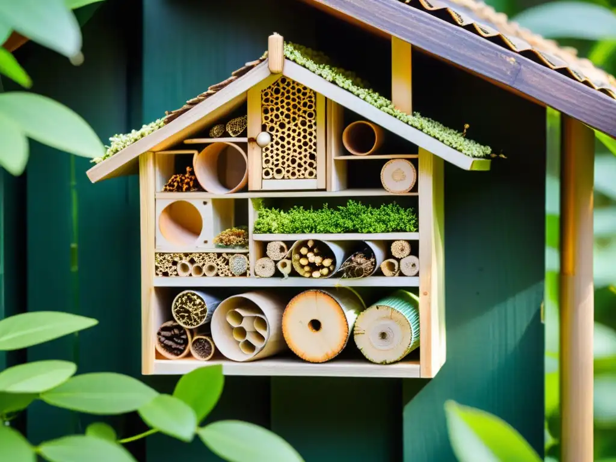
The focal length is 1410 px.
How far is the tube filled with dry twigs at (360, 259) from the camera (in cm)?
143.0
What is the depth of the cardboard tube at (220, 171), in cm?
150.8
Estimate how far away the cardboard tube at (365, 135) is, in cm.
147.3
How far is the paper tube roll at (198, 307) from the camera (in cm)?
146.1
